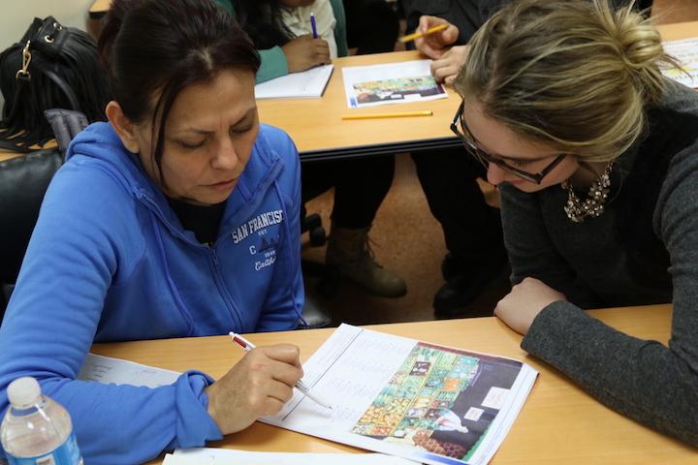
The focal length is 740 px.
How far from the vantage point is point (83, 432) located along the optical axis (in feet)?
3.22

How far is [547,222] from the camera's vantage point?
4.53 feet

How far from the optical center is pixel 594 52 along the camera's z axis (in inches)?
40.8

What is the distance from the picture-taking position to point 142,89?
1122 mm

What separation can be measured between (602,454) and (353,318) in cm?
166

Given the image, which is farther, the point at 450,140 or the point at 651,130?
the point at 450,140

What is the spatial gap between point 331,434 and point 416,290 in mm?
1711

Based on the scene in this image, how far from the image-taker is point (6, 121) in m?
2.06

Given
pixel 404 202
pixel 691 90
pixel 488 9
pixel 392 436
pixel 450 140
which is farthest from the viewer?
pixel 404 202

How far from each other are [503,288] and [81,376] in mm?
1778

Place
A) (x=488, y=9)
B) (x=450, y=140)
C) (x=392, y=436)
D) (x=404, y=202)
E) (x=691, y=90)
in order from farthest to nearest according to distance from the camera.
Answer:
(x=404, y=202), (x=488, y=9), (x=450, y=140), (x=691, y=90), (x=392, y=436)

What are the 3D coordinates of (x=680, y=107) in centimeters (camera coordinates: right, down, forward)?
(50, -19, 111)

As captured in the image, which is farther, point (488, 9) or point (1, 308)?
point (488, 9)

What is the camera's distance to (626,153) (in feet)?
3.82

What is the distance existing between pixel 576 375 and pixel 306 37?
167 centimetres

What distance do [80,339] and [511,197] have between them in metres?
0.81

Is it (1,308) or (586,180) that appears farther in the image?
(1,308)

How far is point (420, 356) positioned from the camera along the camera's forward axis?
115 centimetres

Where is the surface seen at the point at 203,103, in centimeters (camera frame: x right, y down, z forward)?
(-22, -20, 113)

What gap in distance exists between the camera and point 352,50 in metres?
3.39

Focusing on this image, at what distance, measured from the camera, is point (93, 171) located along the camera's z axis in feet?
3.87

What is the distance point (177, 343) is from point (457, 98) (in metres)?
1.16

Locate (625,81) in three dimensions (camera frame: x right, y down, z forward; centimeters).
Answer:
(40, -22, 106)
